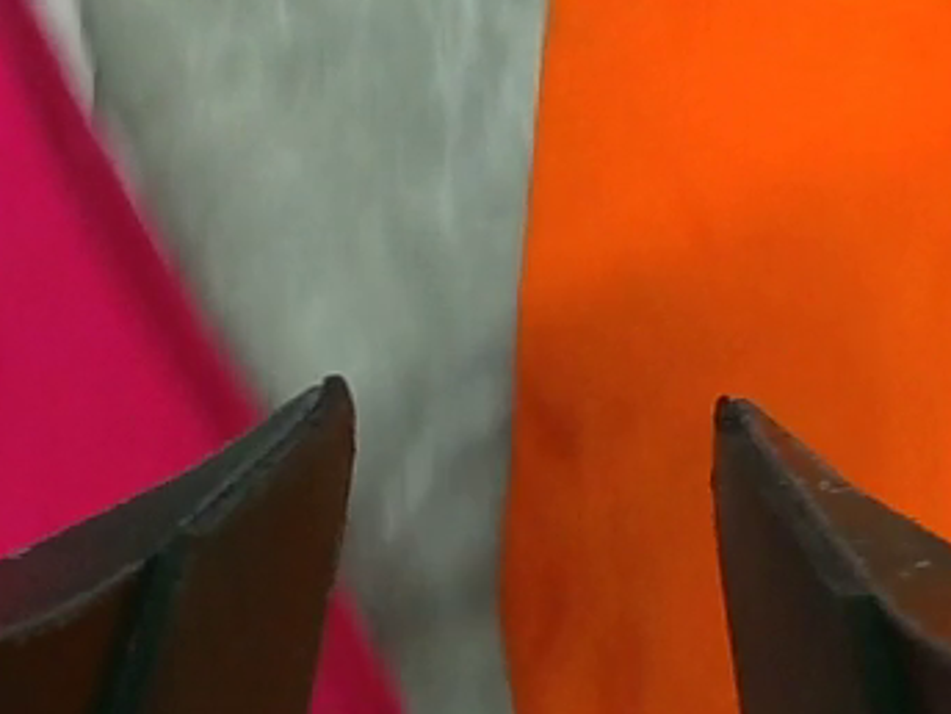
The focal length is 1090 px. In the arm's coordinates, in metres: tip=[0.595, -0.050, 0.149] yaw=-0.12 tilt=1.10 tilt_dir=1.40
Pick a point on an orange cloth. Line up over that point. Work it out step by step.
Orange cloth: at (839, 197)
Spot straight below the gripper: (498, 467)
Gap right in the image ≈ 0.088 m
Gap up in the image ≈ 0.072 m
Image right, in the arm's axes = (cos(yaw), sin(yaw)) = (cos(-0.12), sin(-0.12)) = (0.993, -0.120)
Image up, in the arm's axes = (-sin(yaw), cos(yaw)) = (0.120, 0.993)
Move = gap right × image right + gap up × image up = 0.088 × (0.993, -0.120) + 0.072 × (0.120, 0.993) = (0.096, 0.061) m
Goal = tip + move = (0.595, -0.050) + (0.096, 0.061) = (0.691, 0.011) m
Length of the move = √(0.096² + 0.061²) = 0.114 m
Already lined up (within 0.02 m)? 0.114 ≥ 0.02, so no
